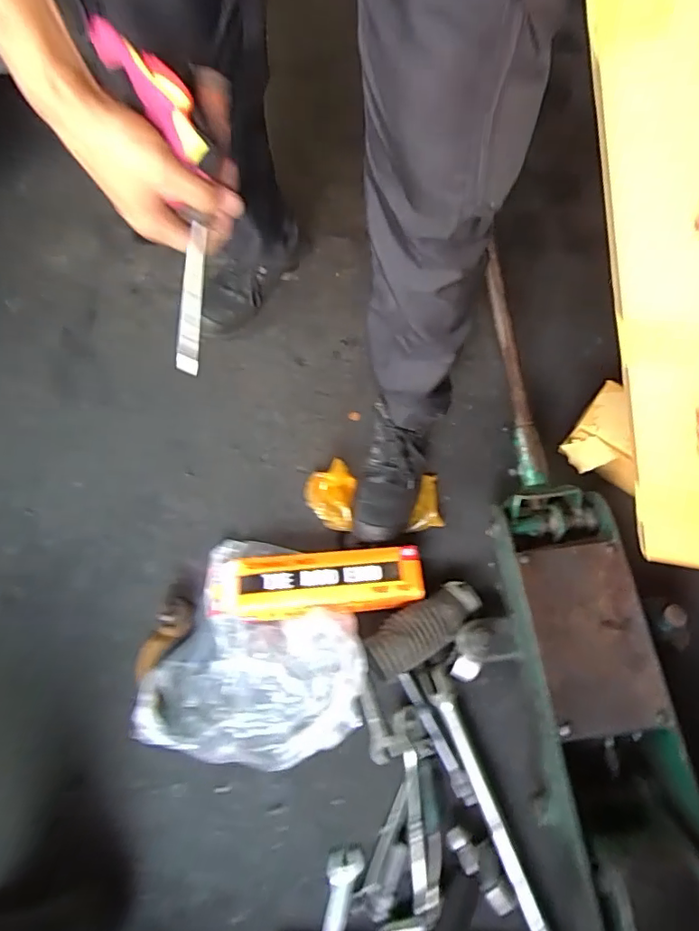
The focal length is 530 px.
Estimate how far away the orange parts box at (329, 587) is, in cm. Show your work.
Edge pixels: (208, 593), (422, 574)
Real size ≈ 33.0 cm
Size in the image = √((422 - 208)² + (593 - 574)²) = 215 px
Distance = focal length × real size / size in the image = 530 × 33.0 / 215 = 81.3 cm
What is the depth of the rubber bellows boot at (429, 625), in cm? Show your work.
Edge pixels: (368, 668), (476, 593)
Real size ≈ 19.1 cm
Size in the image = √((476 - 368)² + (668 - 593)²) = 131 px
Distance = focal length × real size / size in the image = 530 × 19.1 / 131 = 77.3 cm
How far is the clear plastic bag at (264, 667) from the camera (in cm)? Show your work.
Edge pixels: (138, 680), (365, 679)
Real size ≈ 33.8 cm
Size in the image = √((365 - 138)² + (680 - 679)²) = 227 px
Distance = focal length × real size / size in the image = 530 × 33.8 / 227 = 78.9 cm
